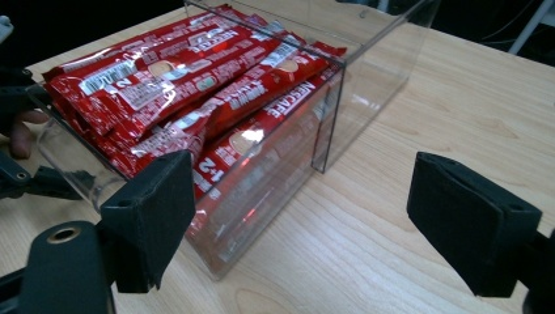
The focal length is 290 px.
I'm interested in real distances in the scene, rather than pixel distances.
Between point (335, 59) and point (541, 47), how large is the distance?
2.080m

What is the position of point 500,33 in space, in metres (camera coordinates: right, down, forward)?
(1.231, -0.680, 1.555)

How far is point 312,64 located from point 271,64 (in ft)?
0.087

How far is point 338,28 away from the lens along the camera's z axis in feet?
1.192

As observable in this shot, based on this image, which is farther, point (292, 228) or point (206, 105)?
point (292, 228)

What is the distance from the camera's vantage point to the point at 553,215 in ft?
0.748

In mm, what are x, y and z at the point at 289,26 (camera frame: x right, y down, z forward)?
(10, -97, 212)

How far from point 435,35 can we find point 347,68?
34.6cm

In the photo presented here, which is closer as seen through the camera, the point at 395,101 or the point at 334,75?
the point at 334,75

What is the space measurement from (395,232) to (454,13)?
1695mm

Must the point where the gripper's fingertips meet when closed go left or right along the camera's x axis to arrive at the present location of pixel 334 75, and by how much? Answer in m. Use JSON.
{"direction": "right", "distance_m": 0.027}

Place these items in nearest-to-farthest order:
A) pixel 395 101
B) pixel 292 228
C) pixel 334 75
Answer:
1. pixel 334 75
2. pixel 292 228
3. pixel 395 101

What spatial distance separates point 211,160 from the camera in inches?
5.69

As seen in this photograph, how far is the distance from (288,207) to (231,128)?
0.327 ft

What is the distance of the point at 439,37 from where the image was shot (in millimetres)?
424

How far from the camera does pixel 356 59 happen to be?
0.594 feet

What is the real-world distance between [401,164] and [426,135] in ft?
0.172

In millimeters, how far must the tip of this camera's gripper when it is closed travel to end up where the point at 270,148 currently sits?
50

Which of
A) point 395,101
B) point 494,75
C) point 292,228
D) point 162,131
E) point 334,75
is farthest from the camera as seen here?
point 494,75

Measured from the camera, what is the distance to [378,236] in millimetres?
215

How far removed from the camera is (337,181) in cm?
24.9

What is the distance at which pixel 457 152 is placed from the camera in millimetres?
272

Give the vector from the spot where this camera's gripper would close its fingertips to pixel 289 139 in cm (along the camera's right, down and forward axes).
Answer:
(-0.1, -1.7, 6.0)

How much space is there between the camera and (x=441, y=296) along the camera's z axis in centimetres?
18.8

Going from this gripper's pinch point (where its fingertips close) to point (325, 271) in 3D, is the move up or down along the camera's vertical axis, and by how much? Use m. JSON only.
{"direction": "down", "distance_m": 0.074}

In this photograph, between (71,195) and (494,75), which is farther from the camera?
(494,75)

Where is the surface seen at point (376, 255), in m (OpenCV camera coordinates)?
(0.072, 0.072, 0.205)
